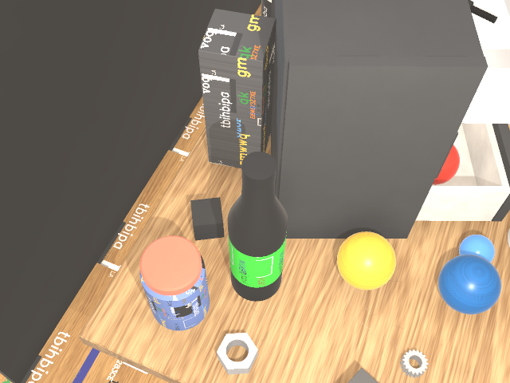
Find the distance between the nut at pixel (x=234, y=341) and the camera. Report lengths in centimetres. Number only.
65.0

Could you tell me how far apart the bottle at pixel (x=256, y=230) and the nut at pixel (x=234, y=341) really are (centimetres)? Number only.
15.7

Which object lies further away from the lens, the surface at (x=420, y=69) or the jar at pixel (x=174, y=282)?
jar at pixel (x=174, y=282)

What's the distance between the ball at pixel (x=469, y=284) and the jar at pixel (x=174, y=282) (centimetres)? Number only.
31.3

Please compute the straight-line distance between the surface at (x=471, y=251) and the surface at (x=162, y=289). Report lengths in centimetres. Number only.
36.0

